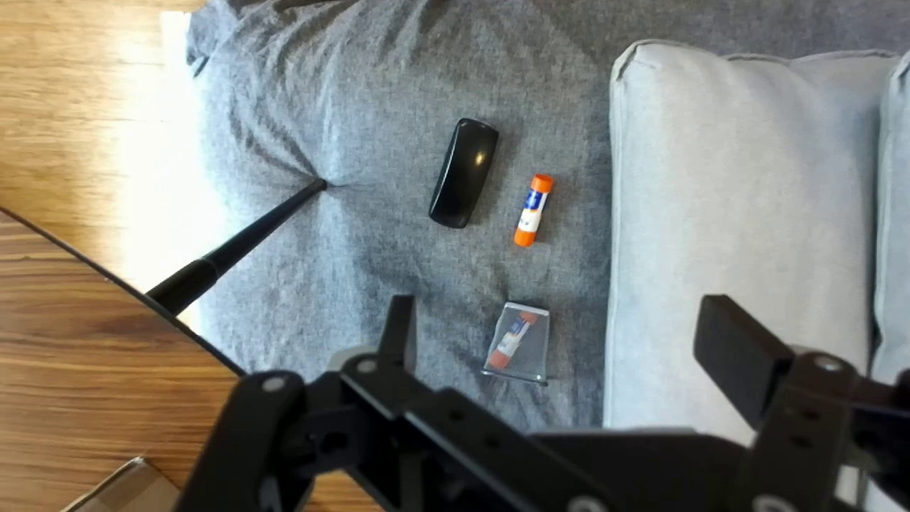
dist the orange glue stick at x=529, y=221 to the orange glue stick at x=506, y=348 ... 0.196 meters
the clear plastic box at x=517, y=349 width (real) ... 0.080 meters
